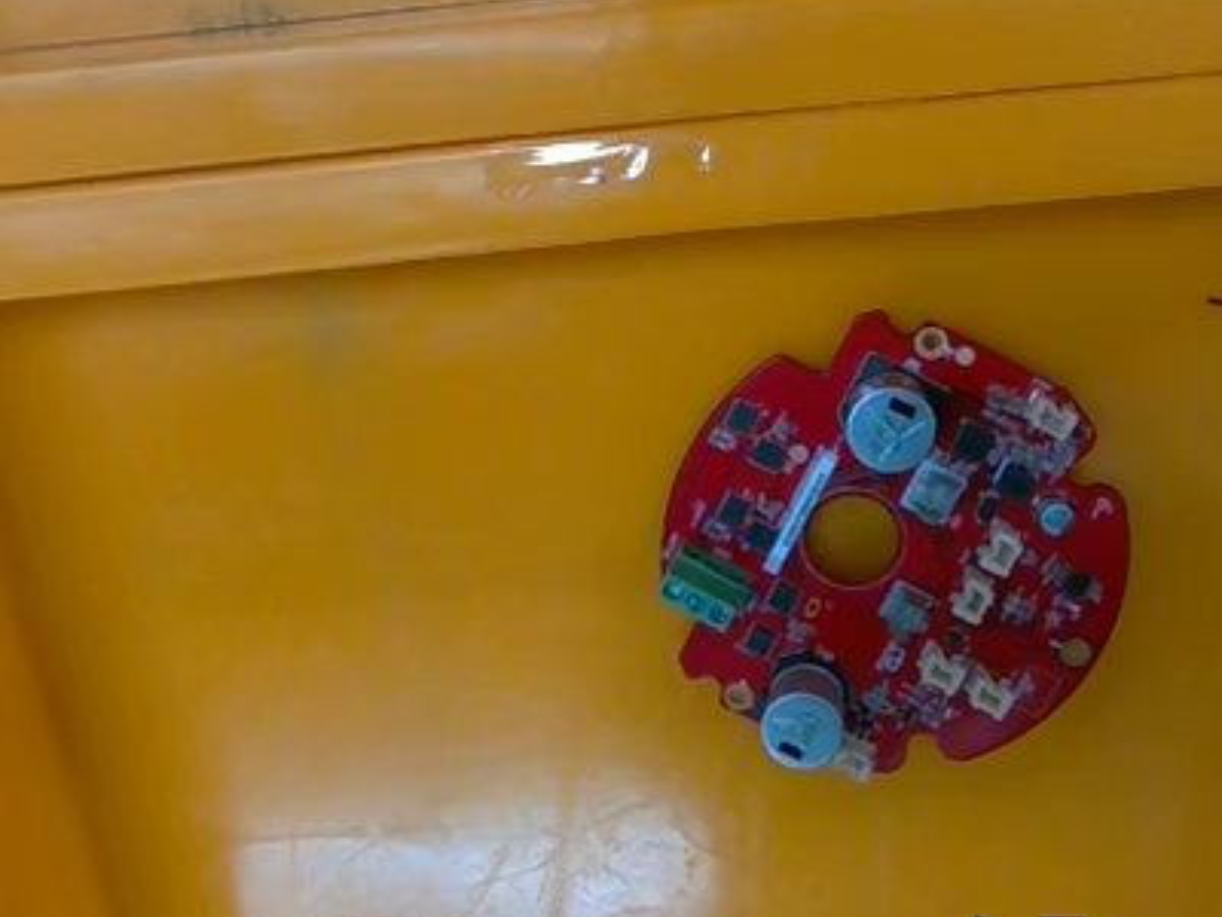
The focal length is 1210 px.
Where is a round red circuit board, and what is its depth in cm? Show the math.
Location: (1000, 585)
Endpoints: (737, 712), (1051, 386)
Apparent size = √((1051 − 737)² + (712 − 386)²) = 453 px
True size ≈ 9.3 cm
Depth = focal length × true size / apparent size = 1210 × 9.3 / 453 = 24.8 cm
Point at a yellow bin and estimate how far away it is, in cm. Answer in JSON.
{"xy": [352, 184], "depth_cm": 16.4}
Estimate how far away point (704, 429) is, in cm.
24.0
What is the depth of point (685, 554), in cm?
24.1
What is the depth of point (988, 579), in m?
0.236
